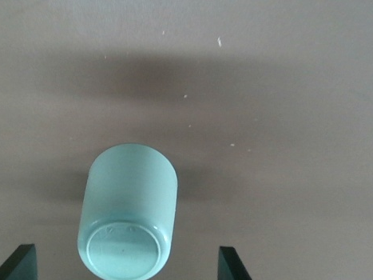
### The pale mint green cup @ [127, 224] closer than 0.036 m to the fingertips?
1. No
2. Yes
2.

